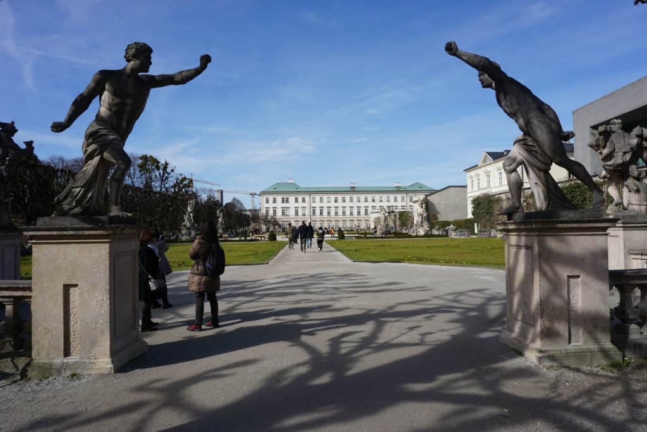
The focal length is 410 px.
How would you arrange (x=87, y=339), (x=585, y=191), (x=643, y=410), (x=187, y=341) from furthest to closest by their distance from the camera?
(x=585, y=191), (x=187, y=341), (x=87, y=339), (x=643, y=410)

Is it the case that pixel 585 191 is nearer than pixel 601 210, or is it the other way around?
pixel 601 210

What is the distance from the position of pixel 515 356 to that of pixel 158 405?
353 cm

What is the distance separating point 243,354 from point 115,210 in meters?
2.10

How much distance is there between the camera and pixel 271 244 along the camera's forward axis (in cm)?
3419

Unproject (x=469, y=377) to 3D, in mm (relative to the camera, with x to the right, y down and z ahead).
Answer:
(1345, 1488, 3775)

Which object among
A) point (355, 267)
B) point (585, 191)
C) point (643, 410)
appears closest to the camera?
point (643, 410)

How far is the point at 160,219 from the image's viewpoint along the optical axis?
138 ft

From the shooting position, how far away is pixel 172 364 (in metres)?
4.28

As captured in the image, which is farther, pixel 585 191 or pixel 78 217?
pixel 585 191

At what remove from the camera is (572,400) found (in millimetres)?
3252

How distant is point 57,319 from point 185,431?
2.08 metres

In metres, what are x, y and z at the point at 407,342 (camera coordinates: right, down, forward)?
(1.02, 1.52, 4.92)

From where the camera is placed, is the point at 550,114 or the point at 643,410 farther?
the point at 550,114

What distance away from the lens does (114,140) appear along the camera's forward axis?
14.3 ft

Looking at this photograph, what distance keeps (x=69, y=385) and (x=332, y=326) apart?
318cm

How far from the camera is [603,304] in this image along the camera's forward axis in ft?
13.6

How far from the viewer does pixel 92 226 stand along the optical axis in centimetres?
402

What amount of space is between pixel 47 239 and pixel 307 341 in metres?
3.01

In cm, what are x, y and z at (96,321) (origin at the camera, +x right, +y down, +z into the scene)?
(-222, 104, 401)

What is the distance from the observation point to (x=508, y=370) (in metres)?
3.94

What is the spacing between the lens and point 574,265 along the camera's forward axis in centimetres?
417

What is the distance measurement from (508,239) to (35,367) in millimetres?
5106
